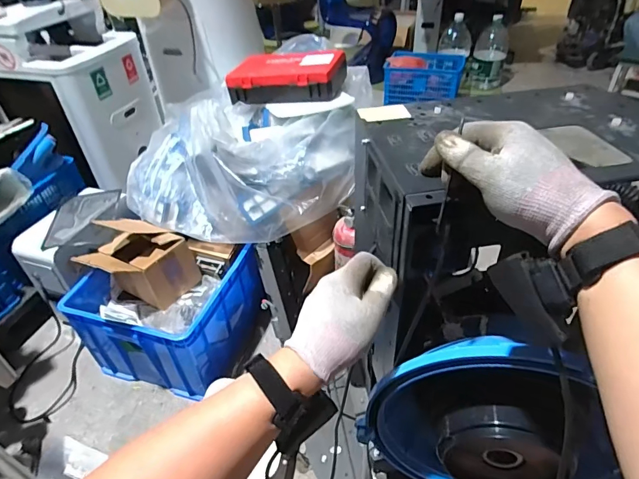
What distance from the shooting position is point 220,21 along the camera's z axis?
169.1 centimetres

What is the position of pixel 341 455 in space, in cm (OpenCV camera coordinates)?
(4.8, 47.1, 89.9)

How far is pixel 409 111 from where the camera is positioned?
51.1 centimetres

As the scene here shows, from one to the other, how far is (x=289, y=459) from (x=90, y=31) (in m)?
1.870

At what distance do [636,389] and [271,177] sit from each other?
3.370ft

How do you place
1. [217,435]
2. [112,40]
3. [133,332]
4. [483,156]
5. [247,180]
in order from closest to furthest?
1. [483,156]
2. [217,435]
3. [133,332]
4. [247,180]
5. [112,40]

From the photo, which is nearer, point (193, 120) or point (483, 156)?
point (483, 156)

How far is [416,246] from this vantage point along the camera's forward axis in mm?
389

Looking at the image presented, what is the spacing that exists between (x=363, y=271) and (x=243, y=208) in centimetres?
82.3

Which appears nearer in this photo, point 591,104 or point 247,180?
point 591,104

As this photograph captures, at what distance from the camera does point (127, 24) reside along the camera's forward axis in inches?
85.57

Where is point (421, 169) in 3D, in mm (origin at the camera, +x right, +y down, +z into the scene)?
(96, -66, 393)

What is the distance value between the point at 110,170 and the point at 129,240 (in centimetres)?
68.1

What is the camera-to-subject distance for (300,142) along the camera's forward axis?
1.196 metres

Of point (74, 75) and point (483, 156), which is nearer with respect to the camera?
point (483, 156)

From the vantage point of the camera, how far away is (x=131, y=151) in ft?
5.844

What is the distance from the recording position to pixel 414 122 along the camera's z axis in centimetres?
48.5

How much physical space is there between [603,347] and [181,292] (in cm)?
112.2

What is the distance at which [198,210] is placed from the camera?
1.287 metres

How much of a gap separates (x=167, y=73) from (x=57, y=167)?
59.8 centimetres

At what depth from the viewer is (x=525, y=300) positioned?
0.992ft

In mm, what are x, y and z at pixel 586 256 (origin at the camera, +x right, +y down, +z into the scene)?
(173, 11, 269)

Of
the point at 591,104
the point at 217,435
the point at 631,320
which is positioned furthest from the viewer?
the point at 591,104
